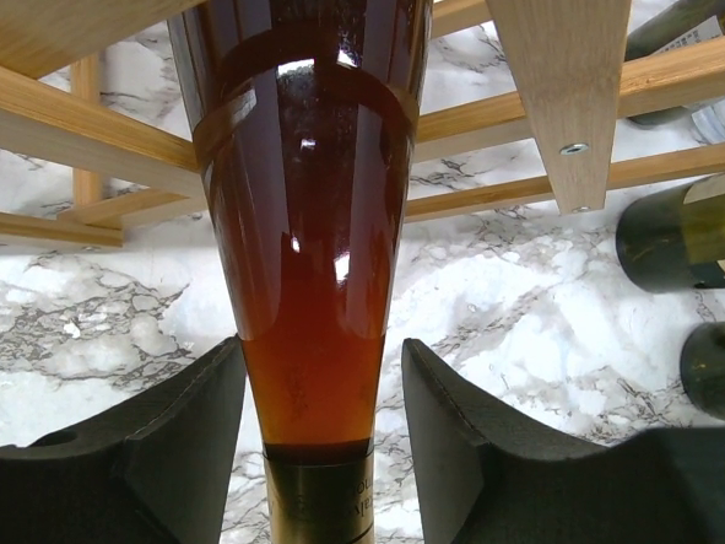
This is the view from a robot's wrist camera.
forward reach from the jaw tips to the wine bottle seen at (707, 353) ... 10.4 cm.
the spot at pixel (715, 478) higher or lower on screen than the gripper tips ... Lower.
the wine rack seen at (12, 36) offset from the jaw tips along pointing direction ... 0.6 cm.
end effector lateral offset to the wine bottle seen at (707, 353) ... 27.0 cm to the right.
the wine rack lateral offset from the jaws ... 5.1 cm to the left.
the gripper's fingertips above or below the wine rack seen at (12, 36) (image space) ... Below.
